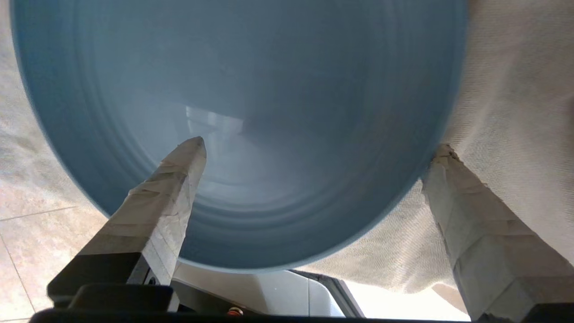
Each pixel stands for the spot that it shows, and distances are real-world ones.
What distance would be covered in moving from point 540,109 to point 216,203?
0.143 meters

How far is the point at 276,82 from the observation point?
136mm

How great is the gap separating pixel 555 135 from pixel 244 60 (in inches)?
4.92

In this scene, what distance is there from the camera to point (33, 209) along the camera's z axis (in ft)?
2.752

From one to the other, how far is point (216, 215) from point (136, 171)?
0.167 feet

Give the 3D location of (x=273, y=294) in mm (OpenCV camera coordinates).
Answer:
(-23, 205, 447)

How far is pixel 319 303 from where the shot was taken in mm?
430

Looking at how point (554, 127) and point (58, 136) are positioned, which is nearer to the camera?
point (554, 127)

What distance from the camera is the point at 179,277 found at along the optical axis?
0.490 m

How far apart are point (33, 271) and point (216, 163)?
1.121m

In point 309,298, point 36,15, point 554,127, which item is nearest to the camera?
point 554,127

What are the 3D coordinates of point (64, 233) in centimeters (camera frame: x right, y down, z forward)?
(-66.0, 21.0, 84.4)

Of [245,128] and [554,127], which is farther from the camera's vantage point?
[245,128]

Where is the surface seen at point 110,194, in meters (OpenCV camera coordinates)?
(-0.091, 0.017, 0.147)

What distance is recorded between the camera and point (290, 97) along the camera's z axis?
0.453 ft

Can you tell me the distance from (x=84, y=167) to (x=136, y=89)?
0.048 meters

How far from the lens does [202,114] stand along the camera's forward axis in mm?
154

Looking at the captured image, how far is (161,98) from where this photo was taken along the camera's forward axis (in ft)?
0.514

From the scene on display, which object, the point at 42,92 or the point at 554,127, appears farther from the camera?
the point at 42,92

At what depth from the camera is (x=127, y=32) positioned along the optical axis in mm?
145

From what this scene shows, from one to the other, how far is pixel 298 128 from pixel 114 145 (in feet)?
0.325

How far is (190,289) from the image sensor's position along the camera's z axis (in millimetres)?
486

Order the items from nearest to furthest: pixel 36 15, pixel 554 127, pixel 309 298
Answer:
pixel 554 127 → pixel 36 15 → pixel 309 298
